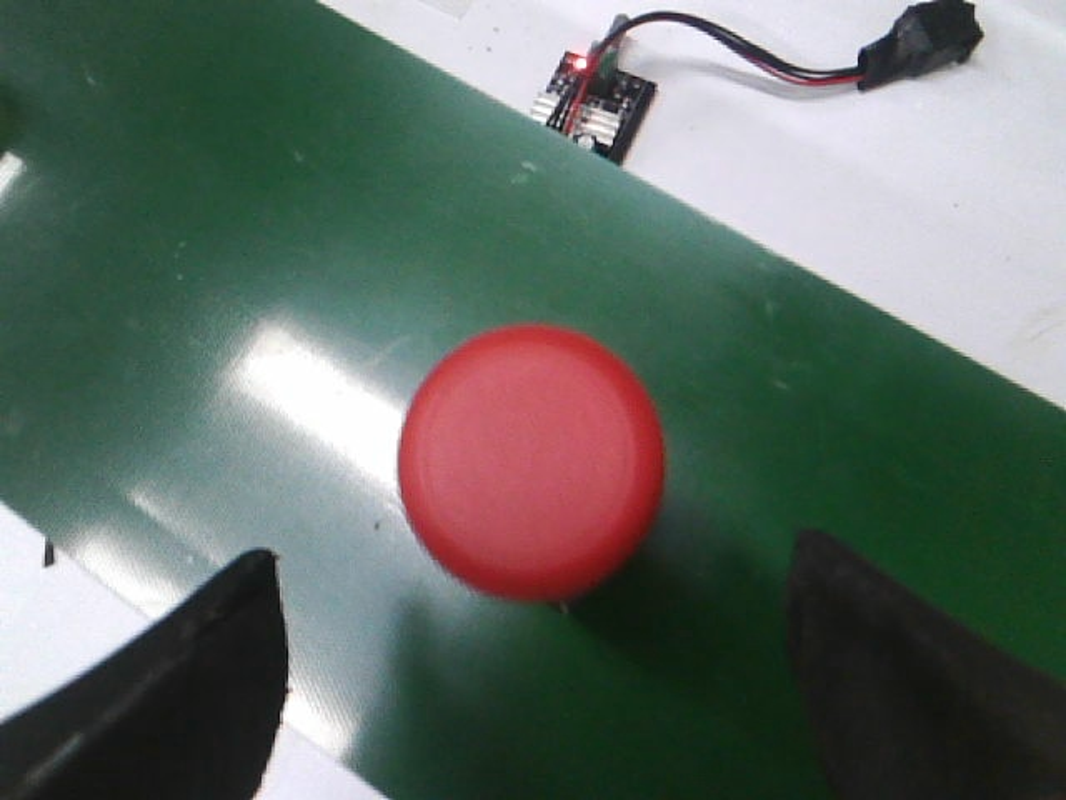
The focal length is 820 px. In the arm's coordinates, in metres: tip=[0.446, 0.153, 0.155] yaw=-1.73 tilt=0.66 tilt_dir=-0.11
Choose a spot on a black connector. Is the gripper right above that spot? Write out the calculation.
Black connector: at (935, 34)
Spot straight below the gripper: (548, 606)
Error right in the image: about 0.129 m
Error up in the image: about 0.186 m
Image right, in the arm's axes = (cos(yaw), sin(yaw)) = (cos(-1.73), sin(-1.73)) = (-0.159, -0.987)
Image up, in the arm's axes = (-sin(yaw), cos(yaw)) = (0.987, -0.159)
Move = error right * image right + error up * image up = 0.129 * (-0.159, -0.987) + 0.186 * (0.987, -0.159) = (0.163, -0.157) m
New position = tip + move = (0.446, 0.153) + (0.163, -0.157) = (0.609, -0.004) m
Length of the move = sqrt(0.163^2 + (-0.157)^2) = 0.226 m
Lined up (within 0.02 m)? 0.226 >= 0.02, so no
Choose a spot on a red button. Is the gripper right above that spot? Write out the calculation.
Red button: at (530, 442)
Spot straight below the gripper: (548, 606)
Error right in the image: about -0.001 m
Error up in the image: about 0.021 m
Image right, in the arm's axes = (cos(yaw), sin(yaw)) = (cos(-1.73), sin(-1.73)) = (-0.159, -0.987)
Image up, in the arm's axes = (-sin(yaw), cos(yaw)) = (0.987, -0.159)
Move = error right * image right + error up * image up = -0.001 * (-0.159, -0.987) + 0.021 * (0.987, -0.159) = (0.021, -0.002) m
New position = tip + move = (0.446, 0.153) + (0.021, -0.002) = (0.467, 0.151) m
Length of the move = sqrt(0.021^2 + (-0.002)^2) = 0.021 m
Lined up (within 0.02 m)? 0.021 >= 0.02, so no
